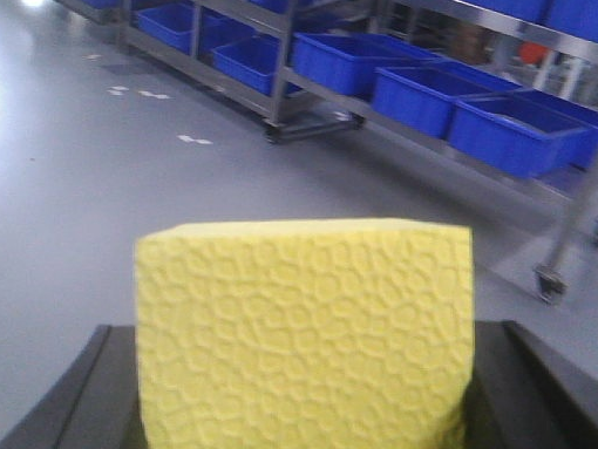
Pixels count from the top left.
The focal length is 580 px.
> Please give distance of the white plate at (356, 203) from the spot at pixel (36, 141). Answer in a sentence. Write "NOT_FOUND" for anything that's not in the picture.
NOT_FOUND
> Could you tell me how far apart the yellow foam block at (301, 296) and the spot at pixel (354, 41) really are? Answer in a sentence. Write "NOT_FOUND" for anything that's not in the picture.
Between the yellow foam block at (301, 296) and the spot at pixel (354, 41), the distance is 2.78m.
